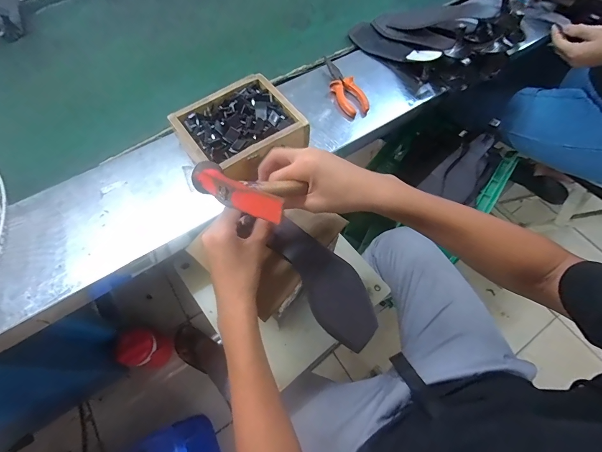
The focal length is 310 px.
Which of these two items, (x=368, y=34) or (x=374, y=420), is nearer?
(x=374, y=420)

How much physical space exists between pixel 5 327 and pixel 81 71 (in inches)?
20.91

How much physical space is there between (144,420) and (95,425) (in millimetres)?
152

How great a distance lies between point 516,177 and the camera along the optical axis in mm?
1083

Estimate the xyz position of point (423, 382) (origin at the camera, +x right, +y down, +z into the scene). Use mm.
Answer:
(183, 233, 467)

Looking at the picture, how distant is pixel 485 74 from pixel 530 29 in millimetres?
145

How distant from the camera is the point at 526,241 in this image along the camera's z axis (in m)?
0.35

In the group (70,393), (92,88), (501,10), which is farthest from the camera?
(70,393)

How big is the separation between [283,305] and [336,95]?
415 millimetres

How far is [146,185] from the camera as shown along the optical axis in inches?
19.95

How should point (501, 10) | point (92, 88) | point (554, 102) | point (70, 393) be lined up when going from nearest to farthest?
1. point (501, 10)
2. point (92, 88)
3. point (554, 102)
4. point (70, 393)

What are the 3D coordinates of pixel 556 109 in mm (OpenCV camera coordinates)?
(590, -270, 719)

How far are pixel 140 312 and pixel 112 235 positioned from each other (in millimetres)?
813

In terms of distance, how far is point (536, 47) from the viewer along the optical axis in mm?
699

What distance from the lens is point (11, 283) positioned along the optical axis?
433 millimetres

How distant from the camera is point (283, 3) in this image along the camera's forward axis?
30.01 inches

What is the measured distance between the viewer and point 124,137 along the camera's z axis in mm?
580

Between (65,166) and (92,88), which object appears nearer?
(65,166)

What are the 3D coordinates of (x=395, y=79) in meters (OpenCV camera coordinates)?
(0.190, -0.295, 0.623)

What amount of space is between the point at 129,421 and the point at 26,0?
128.1cm

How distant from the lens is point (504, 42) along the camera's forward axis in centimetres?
57.5

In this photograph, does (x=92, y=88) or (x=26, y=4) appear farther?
(x=26, y=4)

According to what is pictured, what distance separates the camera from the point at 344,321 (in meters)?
0.42
